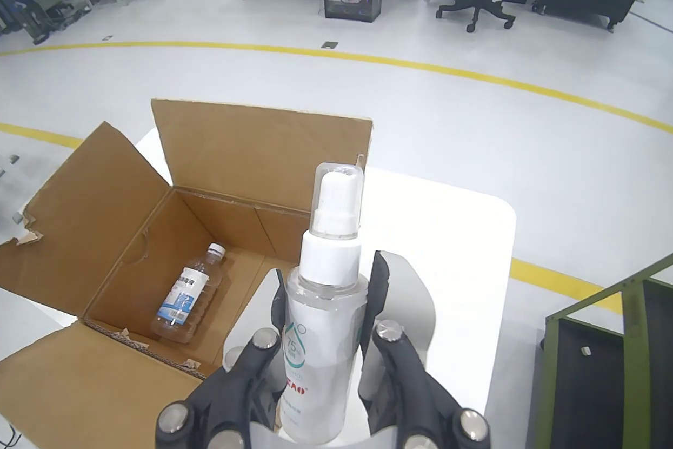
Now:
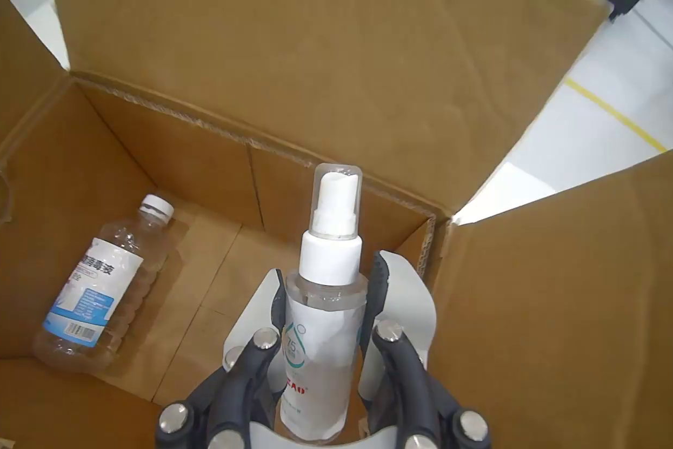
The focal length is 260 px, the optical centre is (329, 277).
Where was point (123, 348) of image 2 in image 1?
[197, 333]
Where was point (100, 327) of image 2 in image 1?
[186, 313]
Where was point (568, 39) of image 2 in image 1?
[361, 137]
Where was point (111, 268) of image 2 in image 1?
[192, 281]
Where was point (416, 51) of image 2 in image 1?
[308, 158]
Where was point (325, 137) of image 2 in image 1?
[286, 198]
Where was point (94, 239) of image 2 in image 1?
[184, 268]
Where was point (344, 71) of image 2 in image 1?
[285, 171]
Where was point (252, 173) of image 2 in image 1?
[260, 222]
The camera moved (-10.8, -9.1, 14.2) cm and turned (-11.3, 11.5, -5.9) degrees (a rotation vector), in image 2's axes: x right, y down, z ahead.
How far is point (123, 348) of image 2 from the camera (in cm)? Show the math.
Match in image 1: (197, 333)
Lens distortion: small
Corrected for the turn = (197, 333) rotated by (11.3, -11.5, 5.9) degrees = (123, 267)
Disparity in y = 267 − 348 = -81 px
Pixels from centre = 267 − 277 = -10 px
Depth = (focal length × move down − pixels from centre × move ahead) ÷ disparity = (260 × (-9.1) − (-10) × 14.2) ÷ (-81) = (-2366 − (-142)) ÷ (-81) = -2224 ÷ (-81) = 27.5 cm
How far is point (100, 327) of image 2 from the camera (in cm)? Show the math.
Match in image 1: (186, 313)
Lens distortion: too large to triangulate
Depth ≈ 22.4 cm
